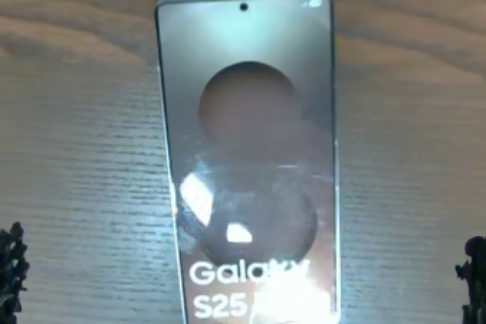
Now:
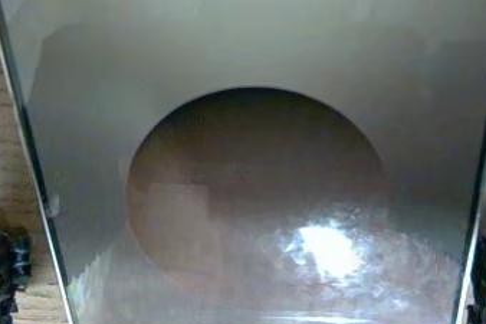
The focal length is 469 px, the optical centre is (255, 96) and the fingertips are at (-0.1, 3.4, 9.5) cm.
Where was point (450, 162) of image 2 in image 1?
[320, 88]
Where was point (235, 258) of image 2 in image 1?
[242, 137]
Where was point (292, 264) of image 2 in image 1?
[266, 140]
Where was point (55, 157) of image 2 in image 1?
[172, 93]
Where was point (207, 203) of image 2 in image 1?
[231, 111]
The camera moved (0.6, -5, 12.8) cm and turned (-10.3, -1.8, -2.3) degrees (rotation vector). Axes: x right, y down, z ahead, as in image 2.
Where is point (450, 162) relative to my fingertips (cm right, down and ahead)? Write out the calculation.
In image 1: (320, 88)
Lens distortion: small
Corrected for the turn = (320, 88) rotated by (10.3, 1.8, 2.3) degrees = (339, 5)
Parallax in y = 5 - 162 = -157 px
Pixels from centre = 5 - 96 = -91 px
Depth = (focal length * move down - pixels from centre * move ahead) / parallax = (469 * (-5) - (-91) * 12.8) / (-157) = (-2345 - (-1164.8)) / (-157) = -1180.2 / (-157) = 7.5 cm
Right of the camera = (x - centre x) * depth / focal length = (450 - 255) * 7.5 / 469 = 3.1 cm
Down from the camera = (y - centre y) * depth / focal length = (162 - 96) * 7.5 / 469 = 1.1 cm
From the fingertips = (right, down, depth) - fingertips = (3.1, 1.1, 7.5) - (-0.1, 3.4, 9.5) = (3.2, -2.3, -2.0) cm
Between the fingers? no
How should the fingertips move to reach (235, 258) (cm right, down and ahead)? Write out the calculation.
In image 1: (242, 137)
Lens distortion: small
Corrected for the turn = (242, 137) rotated by (10.3, 1.8, 2.3) degrees = (257, 52)
Parallax in y = 52 - 258 = -206 px
Pixels from centre = 52 - 96 = -44 px
Depth = (focal length * move down - pixels from centre * move ahead) / parallax = (469 * (-5) - (-44) * 12.8) / (-206) = (-2345 - (-563.2)) / (-206) = -1781.8 / (-206) = 8.6 cm
Right of the camera = (x - centre x) * depth / focal length = (235 - 255) * 8.6 / 469 = -0.4 cm
Down from the camera = (y - centre y) * depth / focal length = (258 - 96) * 8.6 / 469 = 3.0 cm
From the fingertips = (right, down, depth) - fingertips = (-0.4, 3.0, 8.6) - (-0.1, 3.4, 9.5) = (-0.3, -0.4, -0.9) cm
Between the fingers? yes
